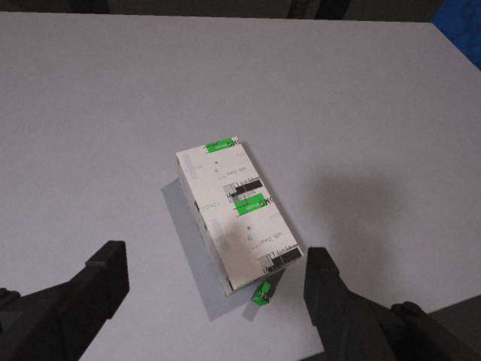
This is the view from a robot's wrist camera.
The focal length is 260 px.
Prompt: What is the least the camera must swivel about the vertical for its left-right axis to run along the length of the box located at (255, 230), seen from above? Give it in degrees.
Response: approximately 64 deg

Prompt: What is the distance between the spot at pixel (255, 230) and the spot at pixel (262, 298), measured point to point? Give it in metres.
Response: approximately 0.086 metres

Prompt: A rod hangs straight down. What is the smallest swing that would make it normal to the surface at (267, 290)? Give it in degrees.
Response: approximately 1 deg

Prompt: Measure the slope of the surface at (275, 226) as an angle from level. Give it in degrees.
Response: approximately 0 deg

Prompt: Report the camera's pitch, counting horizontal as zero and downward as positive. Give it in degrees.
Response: approximately 58 deg

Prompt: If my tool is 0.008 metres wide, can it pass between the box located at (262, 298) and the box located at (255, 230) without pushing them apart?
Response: no

